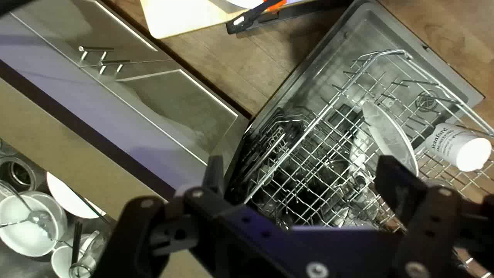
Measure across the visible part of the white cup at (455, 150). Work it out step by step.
True size ~ 7.8 cm
Opposite edges: (448, 162), (467, 131)
Size in pixels = sqrt((467 - 448)**2 + (162 - 131)**2) = 36 px
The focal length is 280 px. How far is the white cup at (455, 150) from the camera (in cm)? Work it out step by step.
Distance = focal length * true size / size in pixels = 280 * 7.8 / 36 = 60.7 cm
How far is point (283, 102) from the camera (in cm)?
113.0
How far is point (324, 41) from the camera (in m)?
1.052
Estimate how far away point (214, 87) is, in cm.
135.4
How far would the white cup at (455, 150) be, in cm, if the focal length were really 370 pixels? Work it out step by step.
Distance = focal length * true size / size in pixels = 370 * 7.8 / 36 = 80.2 cm
